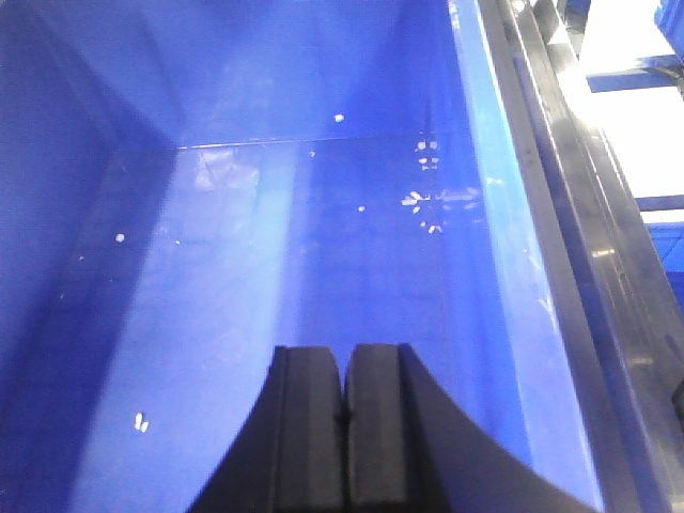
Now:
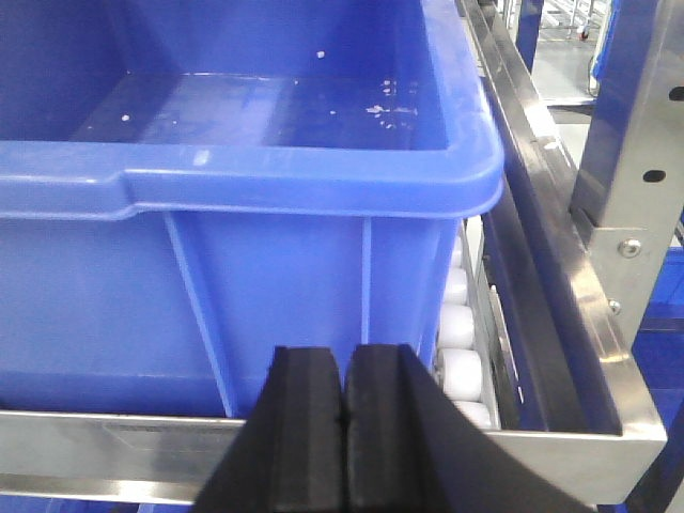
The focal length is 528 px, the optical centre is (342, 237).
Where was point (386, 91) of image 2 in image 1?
[422, 161]
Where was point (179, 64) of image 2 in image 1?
[171, 140]
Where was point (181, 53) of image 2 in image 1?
[172, 129]
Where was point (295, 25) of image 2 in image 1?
[305, 90]
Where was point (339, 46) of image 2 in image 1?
[361, 108]
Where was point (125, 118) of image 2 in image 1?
[120, 238]
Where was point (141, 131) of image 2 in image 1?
[141, 262]
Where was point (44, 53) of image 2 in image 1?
[9, 206]
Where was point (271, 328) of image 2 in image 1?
out of view
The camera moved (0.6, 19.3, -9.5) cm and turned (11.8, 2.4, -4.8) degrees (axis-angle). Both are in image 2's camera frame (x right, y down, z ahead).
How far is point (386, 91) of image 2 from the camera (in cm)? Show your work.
Same point in image 1: (422, 161)
Lens distortion: small
Without the rotation = (422, 161) rotated by (-11.8, -2.4, 4.8) degrees = (400, 276)
Disparity in y = 276 − 91 = 185 px
Pixels from centre = 276 − 237 = 39 px
Depth = (focal length × move down − pixels from centre × move ahead) ÷ disparity = (528 × 19.3 − 39 × (-9.5)) ÷ 185 = (10190.4 − (-370.5)) ÷ 185 = 10560.9 ÷ 185 = 57.1 cm
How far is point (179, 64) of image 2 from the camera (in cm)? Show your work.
Same point in image 1: (171, 140)
Lens distortion: small
Without the rotation = (171, 140) rotated by (-11.8, -2.4, 4.8) degrees = (154, 234)
Disparity in y = 234 − 64 = 170 px
Pixels from centre = 234 − 237 = -3 px
Depth = (focal length × move down − pixels from centre × move ahead) ÷ disparity = (528 × 19.3 − (-3) × (-9.5)) ÷ 170 = (10190.4 − 28.5) ÷ 170 = 10161.9 ÷ 170 = 59.8 cm
